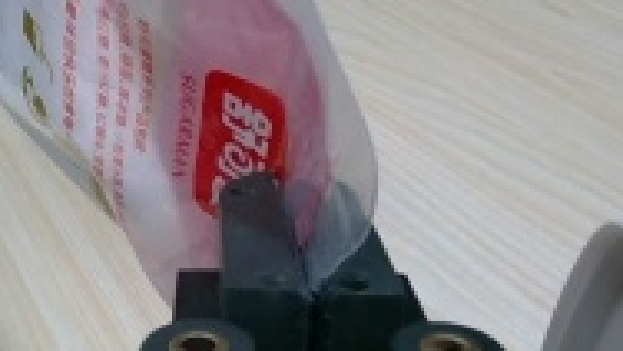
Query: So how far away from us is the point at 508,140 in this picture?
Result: Roughly 40.6 cm
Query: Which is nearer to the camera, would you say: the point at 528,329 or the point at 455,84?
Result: The point at 528,329
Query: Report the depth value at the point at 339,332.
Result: Roughly 8.0 cm
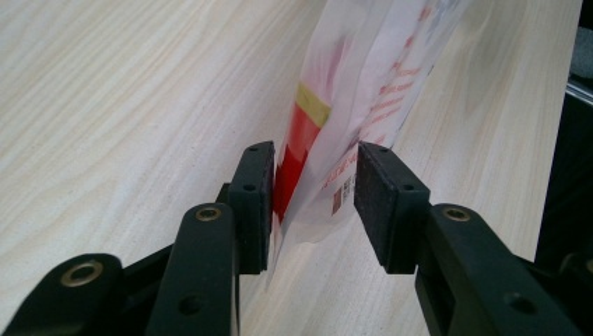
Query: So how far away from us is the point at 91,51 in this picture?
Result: Roughly 20.3 cm
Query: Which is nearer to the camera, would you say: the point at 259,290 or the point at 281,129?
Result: The point at 259,290
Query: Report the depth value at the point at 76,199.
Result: Roughly 16.6 cm
